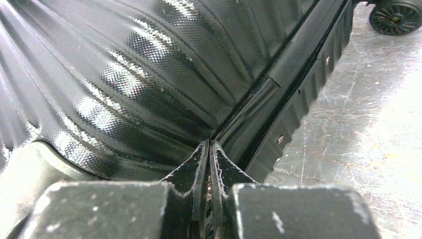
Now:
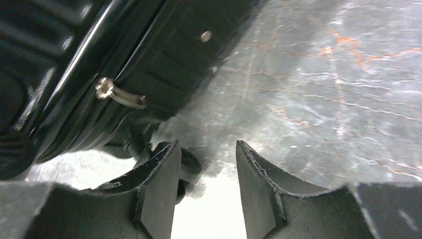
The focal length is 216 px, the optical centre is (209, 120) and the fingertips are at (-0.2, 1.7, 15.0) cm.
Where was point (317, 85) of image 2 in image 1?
[374, 197]
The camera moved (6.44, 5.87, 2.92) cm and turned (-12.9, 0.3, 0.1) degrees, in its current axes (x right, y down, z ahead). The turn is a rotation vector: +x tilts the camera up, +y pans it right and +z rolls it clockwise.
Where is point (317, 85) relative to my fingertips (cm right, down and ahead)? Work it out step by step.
Match in image 1: (374, 197)
Lens distortion: small
Corrected for the turn = (374, 197) rotated by (12.9, -0.3, -0.1) degrees = (364, 145)
Parallax in y = 145 - 85 = 60 px
Pixels from centre = 145 - 120 = 25 px
Depth = (focal length · move down - pixels from centre · move ahead) / parallax = (216 · 5.87 - 25 · 2.92) / 60 = (1267.92 - 73) / 60 = 1194.92 / 60 = 19.9 cm
Right of the camera = (x - centre x) · depth / focal length = (317 - 209) · 19.9 / 216 = 9.9 cm
Down from the camera = (y - centre y) · depth / focal length = (85 - 120) · 19.9 / 216 = -3.2 cm
Offset = (right, down, depth) - fingertips = (9.9, -3.2, 19.9) - (-0.2, 1.7, 15.0) = (10.1, -4.9, 4.9) cm
Is that point where the fingertips would close? no
